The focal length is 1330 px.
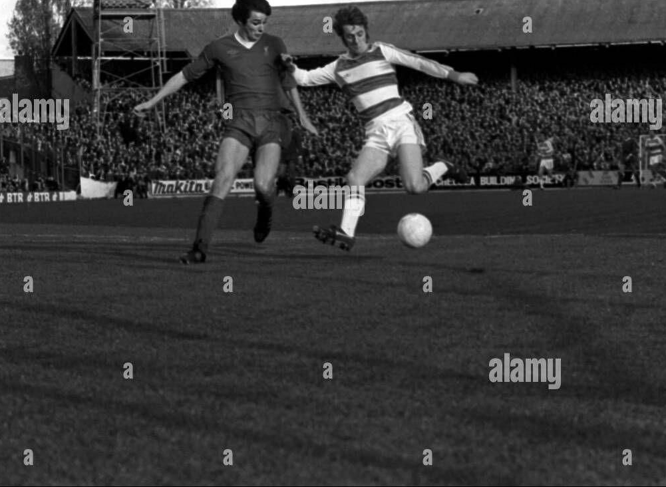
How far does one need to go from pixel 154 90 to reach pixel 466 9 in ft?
56.9

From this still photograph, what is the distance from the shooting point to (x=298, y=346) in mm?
6677

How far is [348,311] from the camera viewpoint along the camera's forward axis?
801 cm

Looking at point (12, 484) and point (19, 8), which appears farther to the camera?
point (19, 8)

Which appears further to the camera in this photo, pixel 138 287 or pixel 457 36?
pixel 457 36

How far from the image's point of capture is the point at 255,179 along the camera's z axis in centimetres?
1301

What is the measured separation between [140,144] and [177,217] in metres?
28.9

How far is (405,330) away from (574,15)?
5879 cm

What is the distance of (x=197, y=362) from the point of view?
20.5 ft

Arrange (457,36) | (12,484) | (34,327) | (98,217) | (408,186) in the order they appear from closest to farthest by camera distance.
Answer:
(12,484)
(34,327)
(408,186)
(98,217)
(457,36)

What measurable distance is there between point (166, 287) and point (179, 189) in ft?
138

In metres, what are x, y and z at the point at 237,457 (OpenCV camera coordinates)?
(-0.31, 0.71, 4.38)

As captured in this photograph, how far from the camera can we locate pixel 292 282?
9839 mm

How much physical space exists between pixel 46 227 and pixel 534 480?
58.3ft

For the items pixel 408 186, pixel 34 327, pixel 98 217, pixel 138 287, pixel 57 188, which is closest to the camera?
pixel 34 327

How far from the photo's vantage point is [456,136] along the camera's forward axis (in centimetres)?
5422

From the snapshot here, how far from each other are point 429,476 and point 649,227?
44.9ft

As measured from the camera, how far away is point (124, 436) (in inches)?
184

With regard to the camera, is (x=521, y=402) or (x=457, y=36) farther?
(x=457, y=36)

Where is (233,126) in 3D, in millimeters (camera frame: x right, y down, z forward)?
(-942, -1108, 12494)

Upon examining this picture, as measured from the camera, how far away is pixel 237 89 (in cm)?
1256

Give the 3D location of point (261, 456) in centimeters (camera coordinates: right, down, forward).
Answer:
(-24, 70, 440)

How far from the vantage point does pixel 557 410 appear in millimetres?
5084
